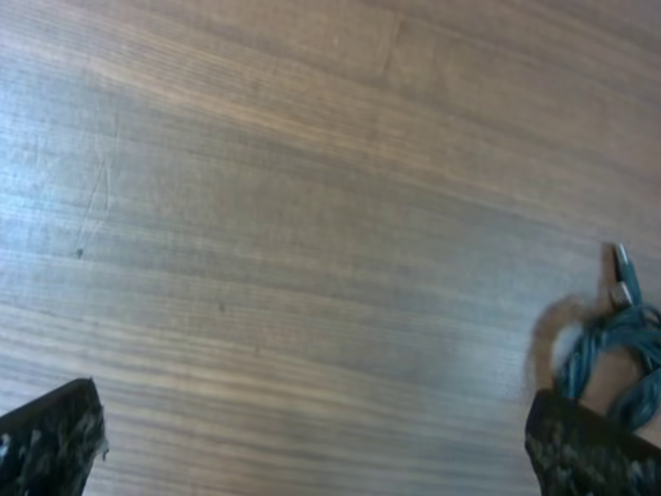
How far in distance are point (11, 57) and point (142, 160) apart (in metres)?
0.080

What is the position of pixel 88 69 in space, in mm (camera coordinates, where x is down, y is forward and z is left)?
(-94, 231, 127)

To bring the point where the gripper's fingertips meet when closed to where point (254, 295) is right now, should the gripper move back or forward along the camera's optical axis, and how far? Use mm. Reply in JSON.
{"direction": "forward", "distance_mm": 155}

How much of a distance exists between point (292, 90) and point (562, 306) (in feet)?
0.757

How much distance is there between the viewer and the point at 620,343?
1.044 ft

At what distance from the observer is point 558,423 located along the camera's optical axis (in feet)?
0.280

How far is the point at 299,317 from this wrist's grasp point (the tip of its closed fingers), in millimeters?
163

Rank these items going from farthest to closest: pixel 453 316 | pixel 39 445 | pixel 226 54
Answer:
pixel 453 316
pixel 226 54
pixel 39 445

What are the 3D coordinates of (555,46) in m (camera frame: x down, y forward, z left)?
(-0.144, 0.319, -0.160)

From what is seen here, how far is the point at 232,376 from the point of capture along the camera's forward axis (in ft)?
0.804

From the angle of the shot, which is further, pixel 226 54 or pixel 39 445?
pixel 226 54

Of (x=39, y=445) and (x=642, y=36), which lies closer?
(x=39, y=445)

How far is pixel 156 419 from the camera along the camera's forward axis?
23.3 cm

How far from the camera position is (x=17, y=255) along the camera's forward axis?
8.56 inches

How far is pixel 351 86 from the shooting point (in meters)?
0.273

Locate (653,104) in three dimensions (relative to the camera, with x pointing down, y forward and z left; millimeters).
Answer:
(-110, 343, -246)

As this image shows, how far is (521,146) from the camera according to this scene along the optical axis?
306mm

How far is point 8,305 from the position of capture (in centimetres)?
21.6

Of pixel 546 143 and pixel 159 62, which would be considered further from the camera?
pixel 546 143

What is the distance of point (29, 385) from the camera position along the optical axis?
217 millimetres

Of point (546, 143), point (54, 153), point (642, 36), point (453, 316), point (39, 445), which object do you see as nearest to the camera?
point (39, 445)

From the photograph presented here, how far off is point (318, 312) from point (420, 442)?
4.13 inches

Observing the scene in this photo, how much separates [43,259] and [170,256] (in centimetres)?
6.1

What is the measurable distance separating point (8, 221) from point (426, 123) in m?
0.241

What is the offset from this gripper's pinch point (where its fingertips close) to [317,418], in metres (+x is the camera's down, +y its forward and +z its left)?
(0.064, 0.163, 0.005)

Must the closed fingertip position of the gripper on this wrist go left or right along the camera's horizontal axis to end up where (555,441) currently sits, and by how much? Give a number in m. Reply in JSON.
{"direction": "right", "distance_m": 0.047}

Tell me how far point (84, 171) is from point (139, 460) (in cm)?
15.4
